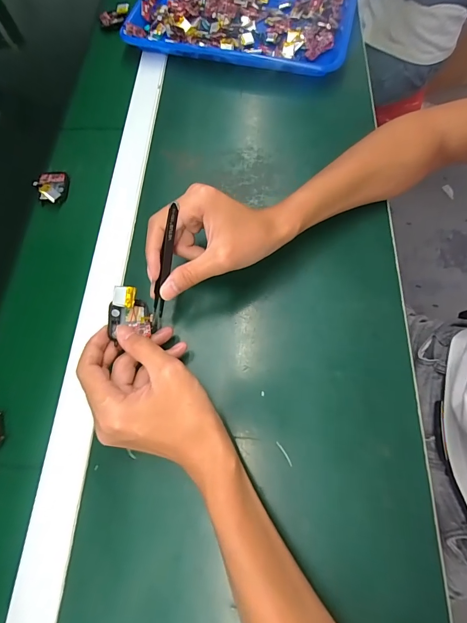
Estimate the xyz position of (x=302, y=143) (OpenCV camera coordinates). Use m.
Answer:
(0.091, -0.229, 0.435)

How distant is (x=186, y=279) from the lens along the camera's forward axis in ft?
0.990

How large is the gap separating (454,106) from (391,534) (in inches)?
16.42

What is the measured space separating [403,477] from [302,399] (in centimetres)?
10.2

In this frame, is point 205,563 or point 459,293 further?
point 459,293

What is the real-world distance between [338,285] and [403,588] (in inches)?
9.87

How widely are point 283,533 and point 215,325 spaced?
0.603ft

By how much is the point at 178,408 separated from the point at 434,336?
42.7cm

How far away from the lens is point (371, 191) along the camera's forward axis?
360 mm

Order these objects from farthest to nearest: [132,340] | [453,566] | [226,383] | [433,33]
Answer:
1. [433,33]
2. [453,566]
3. [226,383]
4. [132,340]

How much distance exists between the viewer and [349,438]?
328 millimetres

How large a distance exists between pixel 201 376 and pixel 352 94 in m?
0.432

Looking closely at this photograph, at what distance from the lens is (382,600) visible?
0.295 metres

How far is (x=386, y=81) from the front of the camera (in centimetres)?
70.8

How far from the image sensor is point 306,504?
0.315 m

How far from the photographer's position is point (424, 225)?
45.24 inches

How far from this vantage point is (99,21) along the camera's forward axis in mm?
497

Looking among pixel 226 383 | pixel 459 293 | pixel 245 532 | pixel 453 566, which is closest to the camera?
pixel 245 532

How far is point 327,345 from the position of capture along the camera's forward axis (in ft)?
1.156

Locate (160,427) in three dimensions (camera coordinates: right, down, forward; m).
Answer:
(-0.055, 0.083, 0.268)

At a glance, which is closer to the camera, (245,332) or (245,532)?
(245,532)

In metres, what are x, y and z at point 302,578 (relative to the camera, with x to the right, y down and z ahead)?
(0.048, 0.184, 0.272)

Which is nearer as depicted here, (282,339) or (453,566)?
(282,339)
